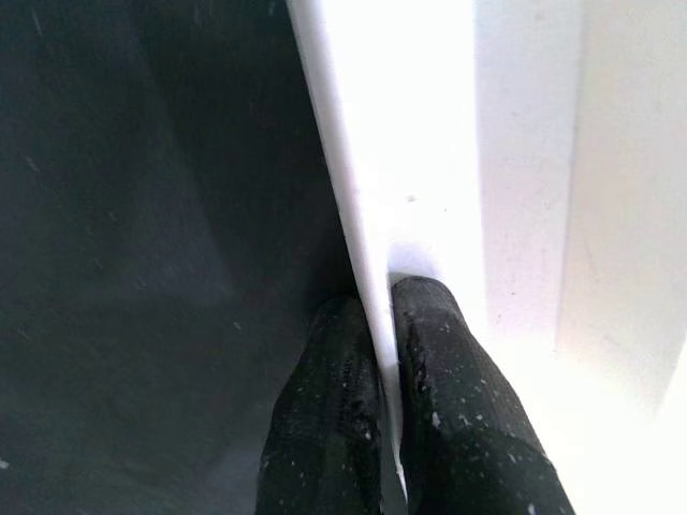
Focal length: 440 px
In the comparison between the point at column 157, row 379 and the point at column 424, row 315, the closer to the camera is the point at column 424, row 315.
The point at column 559, row 259 sits 0.118 meters from the camera.
The actual distance between the point at column 559, row 259 and the point at column 352, row 361 is close to 0.077 meters.
The actual distance between the point at column 157, row 379 and the point at column 428, row 124 is close to 0.084 meters.
Of the point at column 428, row 124 and the point at column 352, row 361, the camera is farther from the point at column 428, row 124.
